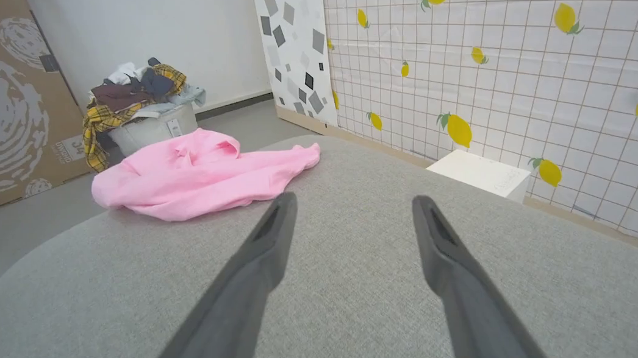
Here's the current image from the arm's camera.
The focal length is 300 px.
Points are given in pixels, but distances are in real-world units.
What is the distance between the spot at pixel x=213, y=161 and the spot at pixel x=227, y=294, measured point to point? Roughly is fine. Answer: Roughly 36 centimeters.
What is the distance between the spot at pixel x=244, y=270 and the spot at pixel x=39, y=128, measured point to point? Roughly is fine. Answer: Roughly 167 centimeters.
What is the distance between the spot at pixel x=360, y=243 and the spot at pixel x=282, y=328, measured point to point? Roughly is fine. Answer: Roughly 10 centimeters.
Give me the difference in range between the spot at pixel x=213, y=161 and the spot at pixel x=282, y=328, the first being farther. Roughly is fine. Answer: Roughly 19 centimeters.
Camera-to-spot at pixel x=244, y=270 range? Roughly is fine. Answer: 8 centimeters, roughly.
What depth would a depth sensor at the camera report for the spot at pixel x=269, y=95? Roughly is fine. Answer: Roughly 209 centimeters from the viewpoint.
